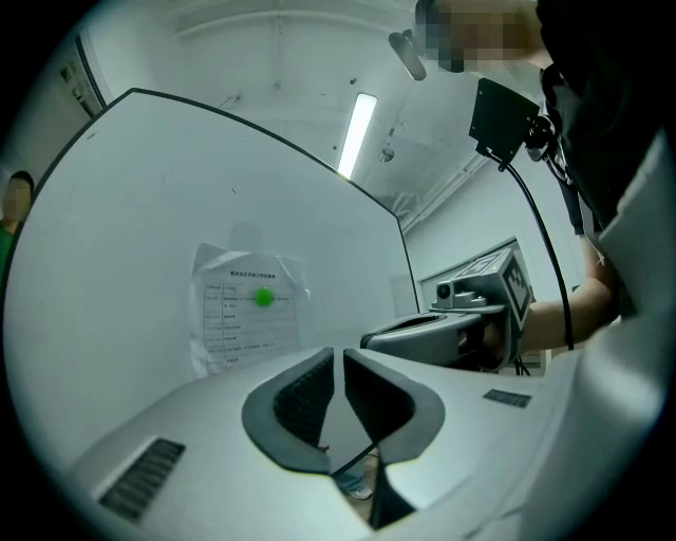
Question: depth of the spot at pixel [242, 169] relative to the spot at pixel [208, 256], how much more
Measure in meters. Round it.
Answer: 0.07 m

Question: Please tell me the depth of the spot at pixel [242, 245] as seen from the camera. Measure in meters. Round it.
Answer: 0.25 m

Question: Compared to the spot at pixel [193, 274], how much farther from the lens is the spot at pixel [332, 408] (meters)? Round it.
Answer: 0.08 m

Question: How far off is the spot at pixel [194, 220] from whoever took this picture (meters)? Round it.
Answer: 0.20 m

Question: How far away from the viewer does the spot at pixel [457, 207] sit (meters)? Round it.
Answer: 2.25 m

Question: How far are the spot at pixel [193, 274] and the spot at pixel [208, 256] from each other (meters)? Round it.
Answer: 0.04 m

